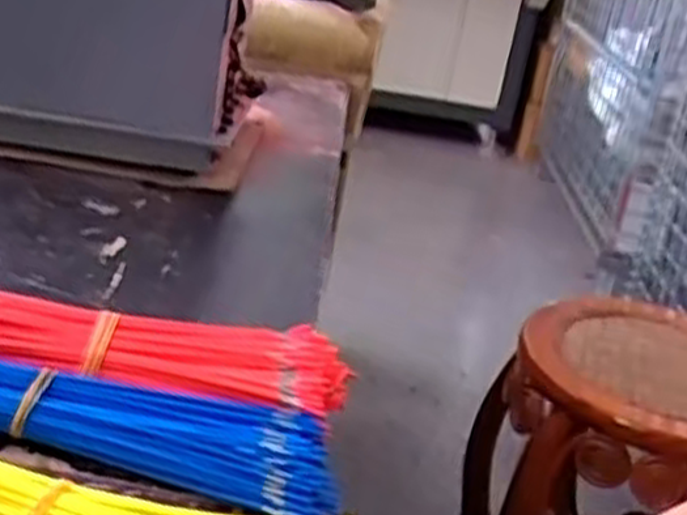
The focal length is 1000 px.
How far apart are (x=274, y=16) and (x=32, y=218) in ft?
2.104

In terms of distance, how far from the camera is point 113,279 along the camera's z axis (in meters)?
0.718

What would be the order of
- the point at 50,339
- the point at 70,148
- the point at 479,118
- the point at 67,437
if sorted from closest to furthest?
the point at 67,437, the point at 50,339, the point at 70,148, the point at 479,118

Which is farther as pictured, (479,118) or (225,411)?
(479,118)

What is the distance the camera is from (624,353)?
1.111 meters

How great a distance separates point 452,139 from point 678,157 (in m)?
1.133

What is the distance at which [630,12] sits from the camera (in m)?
1.885

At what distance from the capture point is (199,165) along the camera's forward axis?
90.8 centimetres

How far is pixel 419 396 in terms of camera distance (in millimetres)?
1623

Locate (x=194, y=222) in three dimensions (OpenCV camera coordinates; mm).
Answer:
(-126, -29, 841)

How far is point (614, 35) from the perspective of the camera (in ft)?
6.378

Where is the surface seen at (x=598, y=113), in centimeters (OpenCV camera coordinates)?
(52.3, -29.7, 209.9)

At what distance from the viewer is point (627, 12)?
1887 mm

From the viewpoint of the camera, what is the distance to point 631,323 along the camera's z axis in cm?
117.7

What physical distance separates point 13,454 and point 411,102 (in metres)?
2.161

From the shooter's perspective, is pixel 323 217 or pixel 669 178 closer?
pixel 323 217

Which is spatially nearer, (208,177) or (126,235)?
(126,235)

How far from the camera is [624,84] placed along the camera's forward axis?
1.941 m

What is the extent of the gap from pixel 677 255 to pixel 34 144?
1.012 m

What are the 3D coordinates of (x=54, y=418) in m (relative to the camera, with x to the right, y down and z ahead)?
(-0.153, 0.085, 0.522)

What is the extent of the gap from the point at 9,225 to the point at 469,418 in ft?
3.132

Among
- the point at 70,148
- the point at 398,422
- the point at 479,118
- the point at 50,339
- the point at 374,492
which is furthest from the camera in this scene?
the point at 479,118

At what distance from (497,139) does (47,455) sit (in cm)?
230.1
